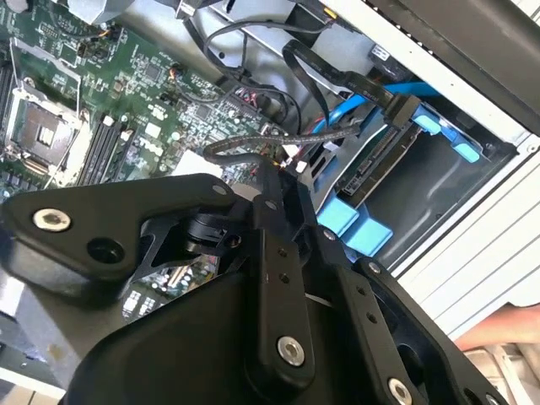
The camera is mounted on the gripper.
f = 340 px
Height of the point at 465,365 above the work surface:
287 mm
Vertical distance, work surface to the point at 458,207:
160 mm
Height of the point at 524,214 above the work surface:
0 mm
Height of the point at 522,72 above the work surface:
164 mm
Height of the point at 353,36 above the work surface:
92 mm
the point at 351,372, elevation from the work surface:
297 mm
